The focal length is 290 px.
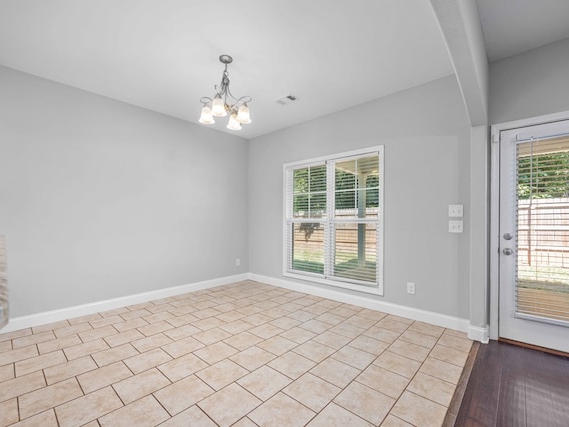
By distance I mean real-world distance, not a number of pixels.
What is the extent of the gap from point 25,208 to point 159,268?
165cm

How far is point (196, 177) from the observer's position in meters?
4.50

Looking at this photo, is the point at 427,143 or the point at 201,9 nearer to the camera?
the point at 201,9

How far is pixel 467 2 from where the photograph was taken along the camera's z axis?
1.79 metres

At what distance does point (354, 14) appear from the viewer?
2.18m

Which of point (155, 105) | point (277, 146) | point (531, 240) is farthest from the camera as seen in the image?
point (277, 146)

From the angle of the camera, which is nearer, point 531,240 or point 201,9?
point 201,9

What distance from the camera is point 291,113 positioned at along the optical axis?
13.4ft

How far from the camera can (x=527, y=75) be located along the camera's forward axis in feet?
8.81

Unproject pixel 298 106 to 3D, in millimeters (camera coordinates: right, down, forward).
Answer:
(186, -1434, 3840)

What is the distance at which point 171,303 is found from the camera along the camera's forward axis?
383 cm

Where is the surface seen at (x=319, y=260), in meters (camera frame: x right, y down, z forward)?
(0.53, 0.71, 4.35)

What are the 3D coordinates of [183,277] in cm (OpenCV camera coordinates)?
(-153, 97, 432)

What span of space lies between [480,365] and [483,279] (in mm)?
797

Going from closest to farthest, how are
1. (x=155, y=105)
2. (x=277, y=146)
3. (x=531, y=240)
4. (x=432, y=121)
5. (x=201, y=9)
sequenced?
(x=201, y=9), (x=531, y=240), (x=432, y=121), (x=155, y=105), (x=277, y=146)

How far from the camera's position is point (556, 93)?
2.55 m

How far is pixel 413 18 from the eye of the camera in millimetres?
2202

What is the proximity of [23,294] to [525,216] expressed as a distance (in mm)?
5045

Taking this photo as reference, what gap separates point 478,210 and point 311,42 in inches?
87.3

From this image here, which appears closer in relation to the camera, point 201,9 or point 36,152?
point 201,9

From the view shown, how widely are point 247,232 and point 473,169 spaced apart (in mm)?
3625

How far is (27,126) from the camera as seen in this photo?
299cm

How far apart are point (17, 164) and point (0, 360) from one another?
73.8 inches
